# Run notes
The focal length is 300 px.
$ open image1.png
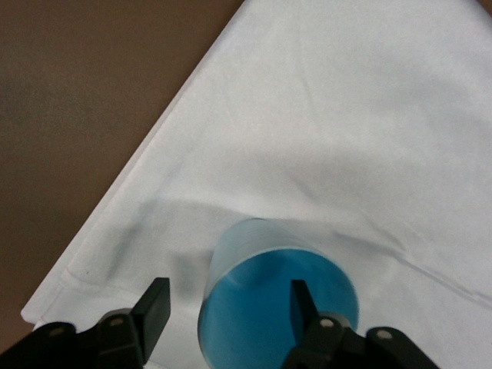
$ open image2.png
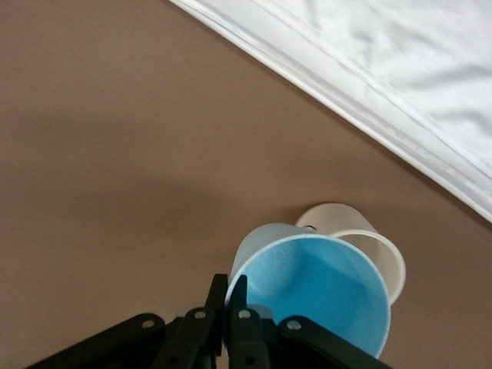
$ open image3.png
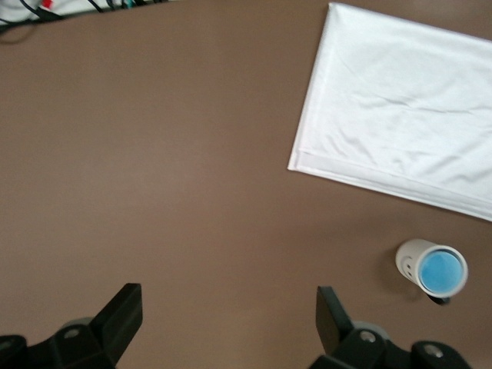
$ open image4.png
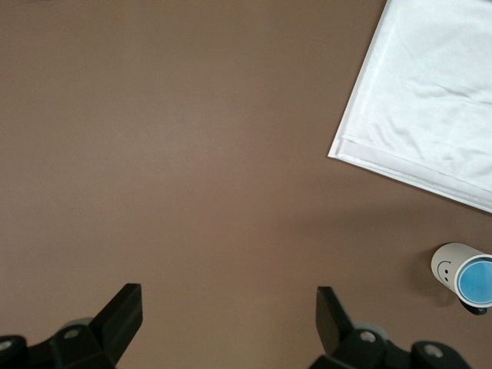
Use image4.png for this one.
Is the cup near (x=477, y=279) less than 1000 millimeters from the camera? Yes.
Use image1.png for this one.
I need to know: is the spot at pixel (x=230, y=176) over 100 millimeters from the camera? Yes.
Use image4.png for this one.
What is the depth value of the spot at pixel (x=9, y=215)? I'd say 638 millimeters.
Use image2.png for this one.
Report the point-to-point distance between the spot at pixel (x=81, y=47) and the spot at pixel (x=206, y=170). It's about 175 millimeters.
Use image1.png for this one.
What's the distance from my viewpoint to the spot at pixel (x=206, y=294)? Approximately 137 millimeters.
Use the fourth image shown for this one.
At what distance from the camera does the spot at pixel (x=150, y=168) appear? Estimated at 608 millimeters.
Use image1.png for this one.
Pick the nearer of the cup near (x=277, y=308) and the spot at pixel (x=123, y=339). The spot at pixel (x=123, y=339), by the look of it.
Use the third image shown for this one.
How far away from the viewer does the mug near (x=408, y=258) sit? About 580 millimeters.
